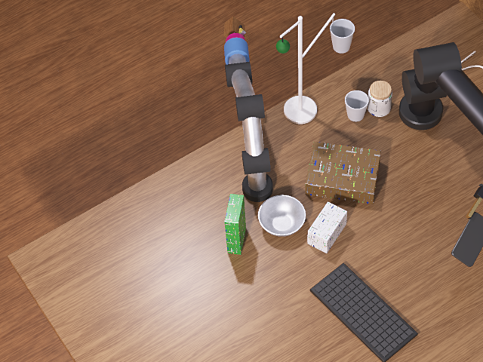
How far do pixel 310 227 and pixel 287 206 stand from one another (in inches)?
5.37

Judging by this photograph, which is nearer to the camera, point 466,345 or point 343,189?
point 466,345

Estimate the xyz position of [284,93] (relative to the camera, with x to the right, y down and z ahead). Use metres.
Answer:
(0.167, -0.338, 4.812)

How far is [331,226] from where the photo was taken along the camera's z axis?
358.7cm

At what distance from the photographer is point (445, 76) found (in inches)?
138.69

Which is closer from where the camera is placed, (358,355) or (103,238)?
(358,355)

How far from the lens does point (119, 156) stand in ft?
15.36

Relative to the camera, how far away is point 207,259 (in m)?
3.63

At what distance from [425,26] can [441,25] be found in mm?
54

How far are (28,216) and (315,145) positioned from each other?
1298mm

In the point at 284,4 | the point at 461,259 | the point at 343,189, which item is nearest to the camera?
the point at 461,259

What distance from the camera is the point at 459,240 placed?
342.0cm

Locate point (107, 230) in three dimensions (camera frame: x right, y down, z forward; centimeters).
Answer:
(-39.6, 14.6, 369.4)

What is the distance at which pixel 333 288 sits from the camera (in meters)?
3.54

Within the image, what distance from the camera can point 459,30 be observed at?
405.7cm

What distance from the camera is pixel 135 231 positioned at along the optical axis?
12.099 ft

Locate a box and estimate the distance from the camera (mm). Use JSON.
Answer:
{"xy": [343, 173], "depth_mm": 3700}

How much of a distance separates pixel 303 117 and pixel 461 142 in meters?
0.49
